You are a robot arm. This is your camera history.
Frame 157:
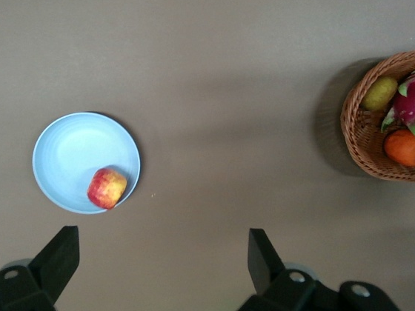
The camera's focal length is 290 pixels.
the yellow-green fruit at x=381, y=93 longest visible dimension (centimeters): 6.7
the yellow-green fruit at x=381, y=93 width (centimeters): 4.3
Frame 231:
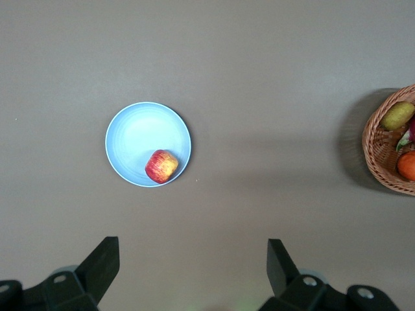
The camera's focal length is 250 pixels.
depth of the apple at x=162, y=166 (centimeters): 54.0
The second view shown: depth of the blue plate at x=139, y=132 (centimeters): 59.3
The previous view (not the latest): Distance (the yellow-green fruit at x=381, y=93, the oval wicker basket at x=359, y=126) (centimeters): 8.6
